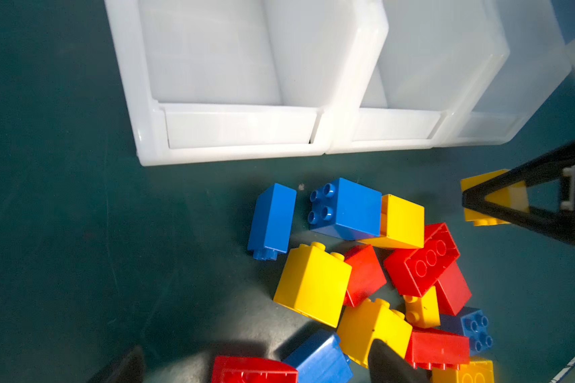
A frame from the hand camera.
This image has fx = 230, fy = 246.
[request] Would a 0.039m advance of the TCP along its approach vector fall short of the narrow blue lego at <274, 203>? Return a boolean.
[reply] true
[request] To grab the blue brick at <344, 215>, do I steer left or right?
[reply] right
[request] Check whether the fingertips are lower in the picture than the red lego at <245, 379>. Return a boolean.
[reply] false
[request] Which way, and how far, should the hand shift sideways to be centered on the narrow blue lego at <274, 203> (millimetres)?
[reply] 14mm to the right
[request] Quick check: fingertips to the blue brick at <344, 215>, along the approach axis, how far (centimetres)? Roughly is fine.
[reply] about 7cm
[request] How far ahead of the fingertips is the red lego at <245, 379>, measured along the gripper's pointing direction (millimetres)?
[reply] about 14mm
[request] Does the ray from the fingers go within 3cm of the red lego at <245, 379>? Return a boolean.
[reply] false
